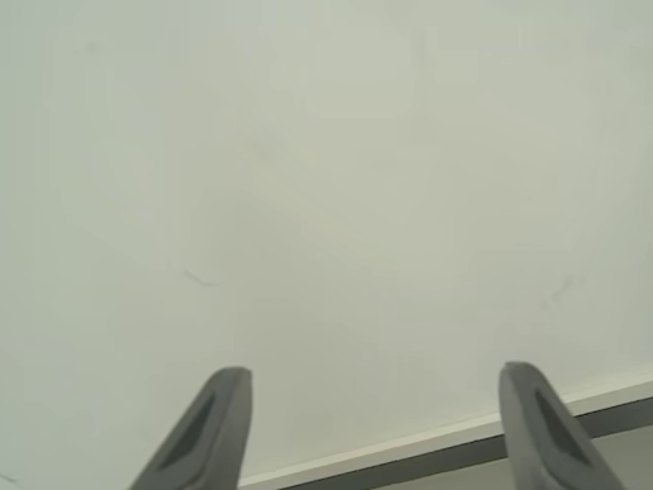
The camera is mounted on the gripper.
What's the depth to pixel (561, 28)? 517 millimetres
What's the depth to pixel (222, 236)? 662 millimetres
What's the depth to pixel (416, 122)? 574 millimetres
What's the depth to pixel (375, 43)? 557 millimetres
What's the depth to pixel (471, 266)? 617 millimetres
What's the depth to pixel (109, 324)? 739 millimetres
